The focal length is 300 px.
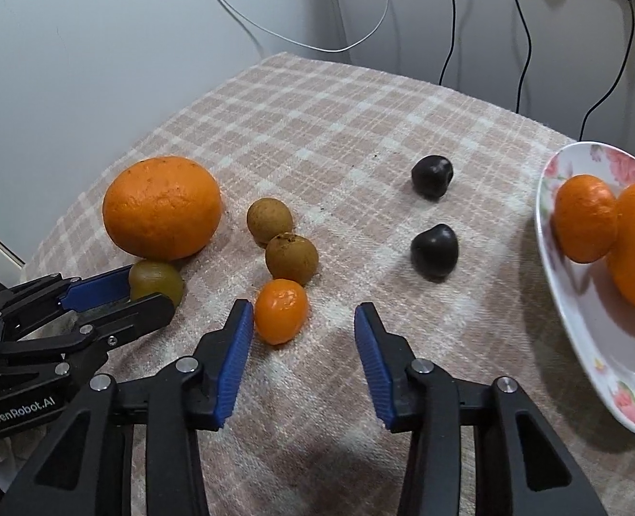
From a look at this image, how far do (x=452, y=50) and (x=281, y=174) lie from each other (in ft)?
1.077

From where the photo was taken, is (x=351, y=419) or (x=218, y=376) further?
(x=351, y=419)

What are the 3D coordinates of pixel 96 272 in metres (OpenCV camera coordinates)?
(-0.168, 0.014, 0.180)

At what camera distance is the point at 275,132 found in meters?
0.229

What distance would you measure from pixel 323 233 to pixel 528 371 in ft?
0.426

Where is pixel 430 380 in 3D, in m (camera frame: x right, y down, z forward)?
(0.031, 0.034, 0.073)

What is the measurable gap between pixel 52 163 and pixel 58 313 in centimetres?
20.7

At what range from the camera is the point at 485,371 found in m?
0.109

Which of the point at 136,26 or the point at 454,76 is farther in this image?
the point at 454,76

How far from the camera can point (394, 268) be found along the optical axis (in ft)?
0.477

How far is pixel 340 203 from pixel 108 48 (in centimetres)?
30.3

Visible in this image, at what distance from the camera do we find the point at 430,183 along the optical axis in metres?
0.155

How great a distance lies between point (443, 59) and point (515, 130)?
0.265m

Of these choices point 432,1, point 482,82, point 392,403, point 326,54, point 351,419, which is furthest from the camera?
point 326,54

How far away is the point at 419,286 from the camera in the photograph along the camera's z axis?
138 millimetres

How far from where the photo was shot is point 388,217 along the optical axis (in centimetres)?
16.2

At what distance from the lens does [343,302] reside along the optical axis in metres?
0.140

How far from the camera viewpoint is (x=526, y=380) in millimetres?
100

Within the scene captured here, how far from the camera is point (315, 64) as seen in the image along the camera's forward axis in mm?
298

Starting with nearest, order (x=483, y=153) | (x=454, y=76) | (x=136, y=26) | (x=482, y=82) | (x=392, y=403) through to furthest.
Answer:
(x=392, y=403), (x=483, y=153), (x=136, y=26), (x=482, y=82), (x=454, y=76)

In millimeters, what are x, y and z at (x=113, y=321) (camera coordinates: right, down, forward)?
(-95, 32, 113)

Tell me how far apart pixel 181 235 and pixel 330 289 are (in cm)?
8.1

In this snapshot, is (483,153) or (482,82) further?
(482,82)
